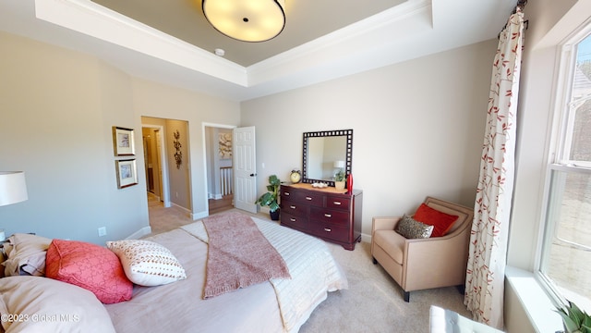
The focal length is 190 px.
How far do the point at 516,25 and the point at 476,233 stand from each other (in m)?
1.64

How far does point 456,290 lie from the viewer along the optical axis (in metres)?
1.97

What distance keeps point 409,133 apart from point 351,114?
0.89 m

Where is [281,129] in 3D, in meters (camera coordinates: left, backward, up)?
(0.29, -3.94, 0.76)

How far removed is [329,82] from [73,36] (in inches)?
123

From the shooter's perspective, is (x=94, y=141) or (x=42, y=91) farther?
(x=94, y=141)

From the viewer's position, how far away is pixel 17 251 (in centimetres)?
106

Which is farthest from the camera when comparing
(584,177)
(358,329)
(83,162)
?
(83,162)

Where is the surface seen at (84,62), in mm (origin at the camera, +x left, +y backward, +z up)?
(2550, -2332, 1255)

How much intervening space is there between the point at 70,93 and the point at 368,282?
401 centimetres

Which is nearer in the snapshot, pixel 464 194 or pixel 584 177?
pixel 584 177

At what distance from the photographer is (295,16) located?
2.12m

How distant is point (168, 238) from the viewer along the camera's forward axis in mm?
1816

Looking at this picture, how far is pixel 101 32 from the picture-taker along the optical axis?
2.05m

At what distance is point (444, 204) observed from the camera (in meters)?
2.20

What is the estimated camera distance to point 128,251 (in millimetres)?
1220

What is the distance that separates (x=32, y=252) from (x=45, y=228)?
1770mm

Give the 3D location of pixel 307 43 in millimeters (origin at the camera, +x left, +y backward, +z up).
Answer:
(-172, -2670, 1693)

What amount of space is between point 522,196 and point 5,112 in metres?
4.65

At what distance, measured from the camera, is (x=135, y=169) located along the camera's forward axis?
3092mm

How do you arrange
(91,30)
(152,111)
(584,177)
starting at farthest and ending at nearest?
1. (152,111)
2. (91,30)
3. (584,177)

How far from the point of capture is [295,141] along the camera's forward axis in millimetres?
3771
